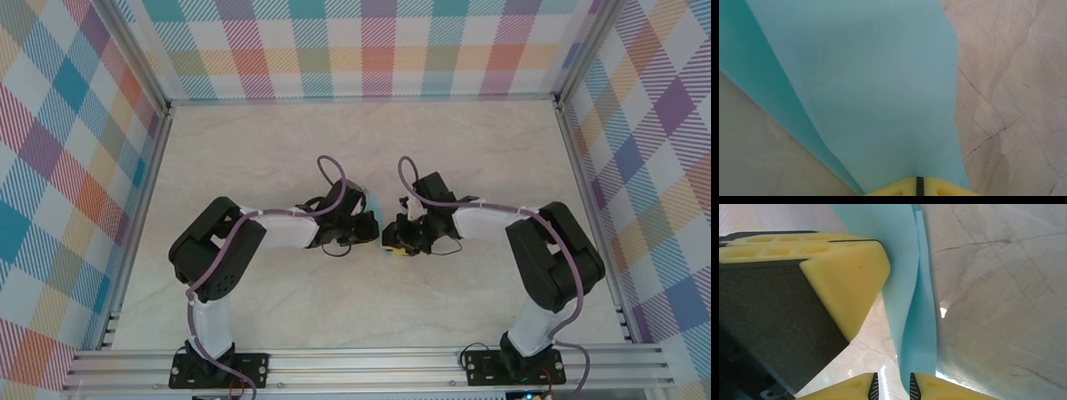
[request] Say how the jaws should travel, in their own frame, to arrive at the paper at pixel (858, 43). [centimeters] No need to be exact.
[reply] Left 2 centimeters / up 5 centimeters / forward 1 centimeter.
